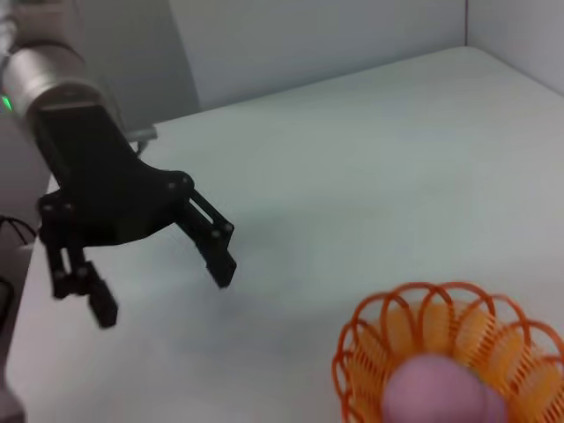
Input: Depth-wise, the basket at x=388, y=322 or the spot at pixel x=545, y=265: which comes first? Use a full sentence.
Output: Of the two, the basket at x=388, y=322 and the spot at pixel x=545, y=265, the one nearest the camera is the basket at x=388, y=322.
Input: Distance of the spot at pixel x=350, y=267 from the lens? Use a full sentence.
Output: The scene depth at the spot at pixel x=350, y=267 is 439 mm.
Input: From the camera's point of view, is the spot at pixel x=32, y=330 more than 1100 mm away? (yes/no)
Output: no
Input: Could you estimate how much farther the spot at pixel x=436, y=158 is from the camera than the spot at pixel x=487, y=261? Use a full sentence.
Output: The extra depth of the spot at pixel x=436, y=158 over the spot at pixel x=487, y=261 is 130 mm.
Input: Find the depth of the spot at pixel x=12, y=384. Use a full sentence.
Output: From the viewpoint of this photo, the spot at pixel x=12, y=384 is 401 mm away.
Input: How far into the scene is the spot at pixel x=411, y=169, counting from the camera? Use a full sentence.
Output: The scene depth at the spot at pixel x=411, y=169 is 539 mm.
